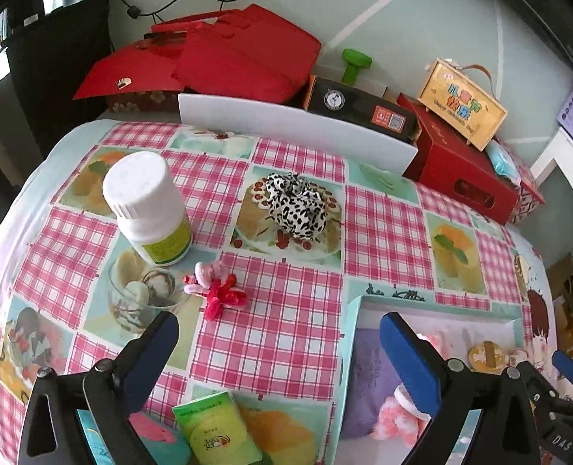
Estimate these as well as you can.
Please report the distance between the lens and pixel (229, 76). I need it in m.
About 0.303 m.
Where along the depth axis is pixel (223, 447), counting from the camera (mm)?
About 115 mm.
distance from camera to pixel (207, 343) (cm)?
Pixel (207, 343) sits about 17.8 cm away.
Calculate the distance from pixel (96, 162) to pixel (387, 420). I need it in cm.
Straight line: 44.0 cm.
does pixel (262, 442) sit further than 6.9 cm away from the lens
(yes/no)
yes
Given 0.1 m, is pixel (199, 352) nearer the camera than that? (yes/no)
no
